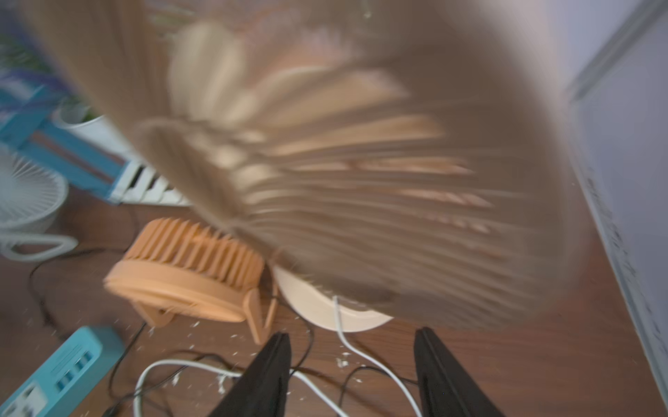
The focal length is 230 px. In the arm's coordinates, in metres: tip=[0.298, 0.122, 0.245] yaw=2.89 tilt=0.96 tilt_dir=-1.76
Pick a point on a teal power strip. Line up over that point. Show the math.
Teal power strip: pixel (80, 375)
Where the gripper would land: (356, 345)
Offset right in the picture ≈ -0.317 m
Offset up in the picture ≈ -0.031 m
Picture right, in the arm's axes = (cos(yaw), sin(yaw)) = (cos(2.89), sin(2.89)) = (-0.969, 0.249)
Picture up, in the arm's axes = (-sin(yaw), cos(yaw)) = (-0.249, -0.969)
Move = offset right × picture right + offset up × picture up = -0.317 × (-0.969, 0.249) + (-0.031) × (-0.249, -0.969) = (0.315, -0.049) m
New position = tip + move = (0.298, 0.122) + (0.315, -0.049) = (0.613, 0.073) m
Distance to move = √(0.315² + (-0.049)²) = 0.319 m
Lined up before moving (within 0.02 m)? 0.319 ≥ 0.02, so no
